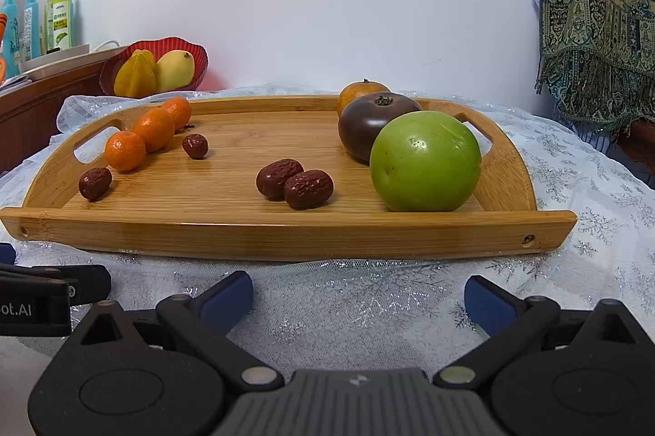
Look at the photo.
Would the green apple go between two walls 100 millimetres apart?

Yep

For the dark purple fruit at <367, 115> and the patterned cloth at <597, 18>, which is farther from the camera?

patterned cloth

